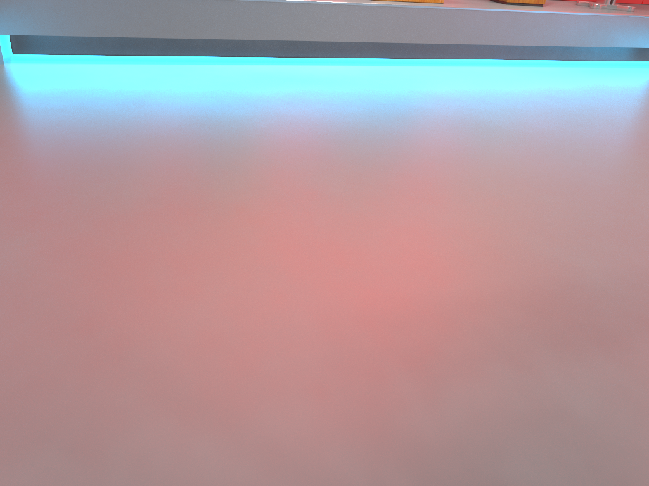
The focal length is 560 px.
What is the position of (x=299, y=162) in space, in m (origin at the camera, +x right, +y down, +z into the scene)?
(-0.06, -0.18, 1.30)

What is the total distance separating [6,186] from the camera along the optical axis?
3.52 ft

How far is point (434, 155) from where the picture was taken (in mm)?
1409

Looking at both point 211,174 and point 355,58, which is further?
point 355,58

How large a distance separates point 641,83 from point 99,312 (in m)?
2.56

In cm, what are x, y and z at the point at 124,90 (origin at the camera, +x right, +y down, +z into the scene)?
(-63, -48, 178)

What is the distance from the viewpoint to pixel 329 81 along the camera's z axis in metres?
2.11

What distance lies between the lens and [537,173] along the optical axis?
1.34 meters

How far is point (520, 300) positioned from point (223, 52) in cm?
196

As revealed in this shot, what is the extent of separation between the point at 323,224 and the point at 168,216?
28 centimetres

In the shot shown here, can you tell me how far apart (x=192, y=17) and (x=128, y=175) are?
1209 mm

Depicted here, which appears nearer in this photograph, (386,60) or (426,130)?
(426,130)

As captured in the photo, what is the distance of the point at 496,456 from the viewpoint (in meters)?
0.57

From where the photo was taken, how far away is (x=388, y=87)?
6.86 feet

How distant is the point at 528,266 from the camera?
93 centimetres

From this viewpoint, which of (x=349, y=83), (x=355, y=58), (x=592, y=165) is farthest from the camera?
(x=355, y=58)

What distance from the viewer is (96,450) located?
0.54m

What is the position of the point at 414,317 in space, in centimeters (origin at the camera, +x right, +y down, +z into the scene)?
(12, 10, 77)

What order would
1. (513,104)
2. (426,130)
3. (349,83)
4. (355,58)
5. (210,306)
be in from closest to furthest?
(210,306) → (426,130) → (513,104) → (349,83) → (355,58)

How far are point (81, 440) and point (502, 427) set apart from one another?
0.43 meters

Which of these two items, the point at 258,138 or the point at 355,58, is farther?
the point at 355,58

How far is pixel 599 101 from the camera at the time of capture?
2102 millimetres

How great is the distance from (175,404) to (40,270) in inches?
14.1
